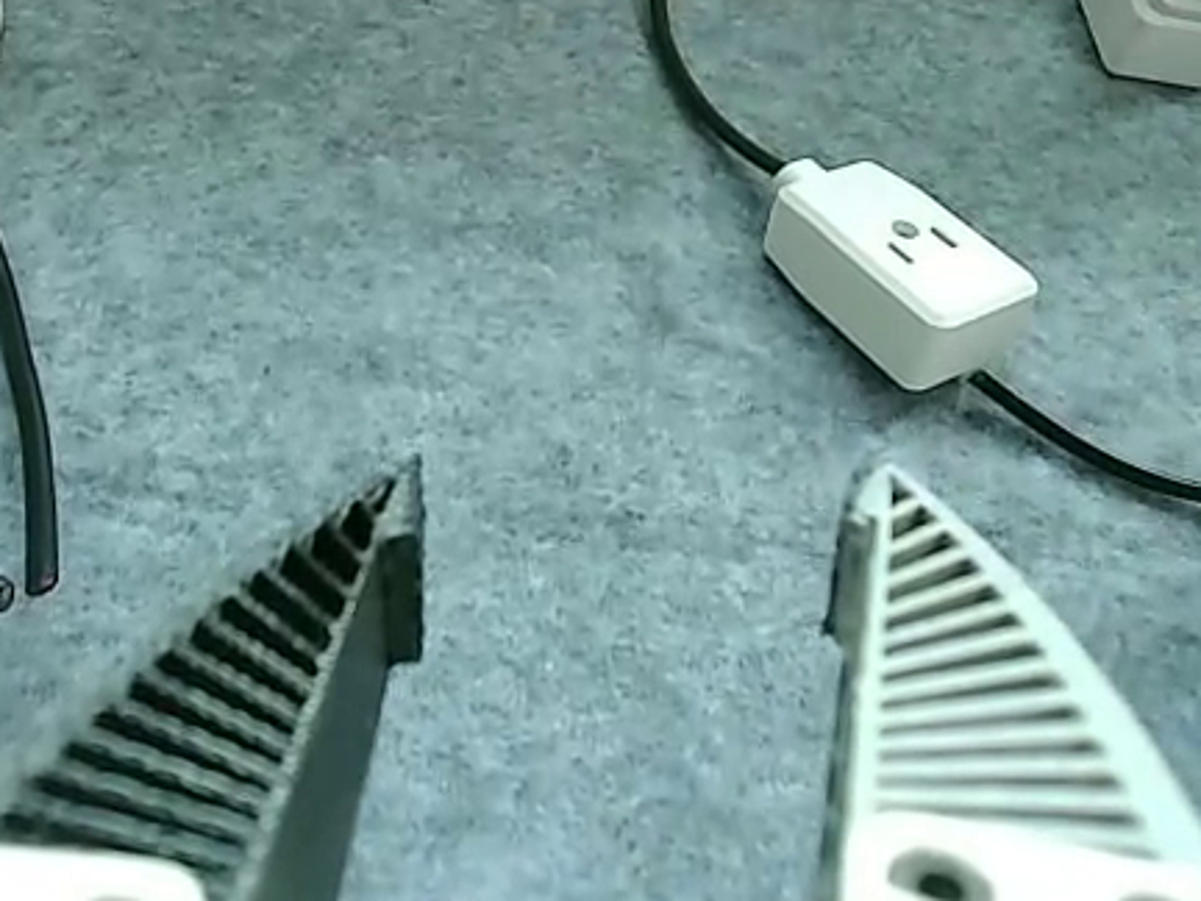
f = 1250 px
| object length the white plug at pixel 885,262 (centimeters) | 6 |
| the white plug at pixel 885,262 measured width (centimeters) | 3 |
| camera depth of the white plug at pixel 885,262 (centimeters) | 24 |
